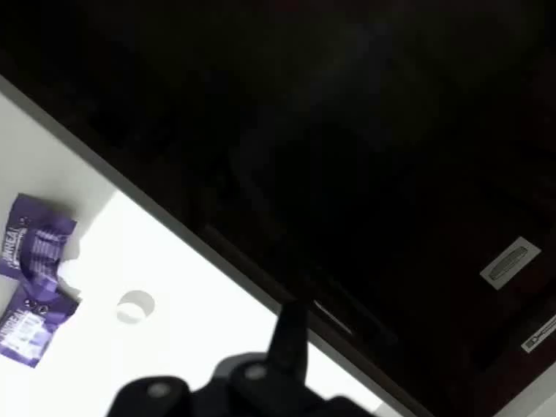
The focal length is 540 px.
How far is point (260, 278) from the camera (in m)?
0.55
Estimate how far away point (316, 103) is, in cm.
136.9
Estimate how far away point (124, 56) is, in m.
1.21
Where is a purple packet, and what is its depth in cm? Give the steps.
Location: (41, 308)
Edge pixels: (5, 356), (51, 290)
Span in pixels = √((51 − 5)² + (356 − 290)²) = 80 px
Real span ≈ 6.7 cm
Distance from the camera = focal length × real span / span in pixels = 540 × 6.7 / 80 = 45.2 cm
